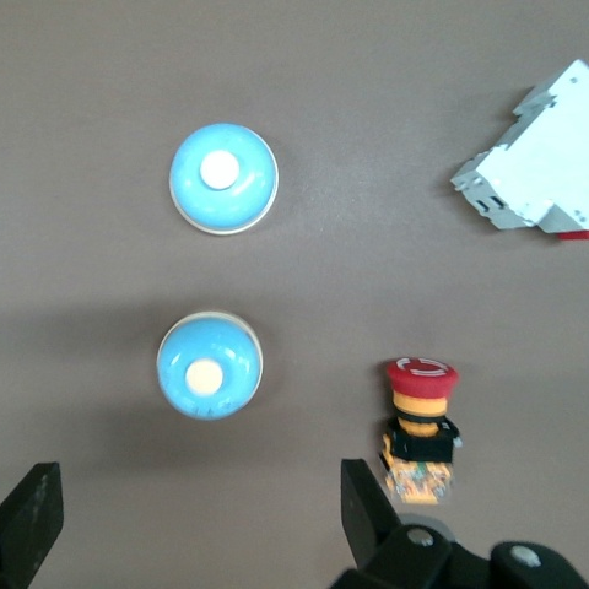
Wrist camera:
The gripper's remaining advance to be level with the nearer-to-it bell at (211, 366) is 9.9 cm.
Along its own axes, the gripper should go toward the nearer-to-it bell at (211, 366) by 0.0 cm to the right and 1.0 cm up.
